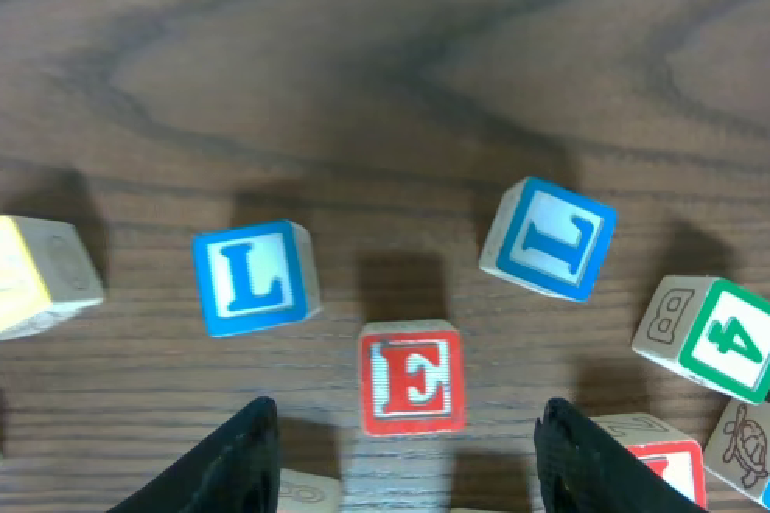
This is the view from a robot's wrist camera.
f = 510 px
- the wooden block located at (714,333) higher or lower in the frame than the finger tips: higher
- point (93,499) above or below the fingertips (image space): below
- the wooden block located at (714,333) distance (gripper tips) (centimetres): 11.0
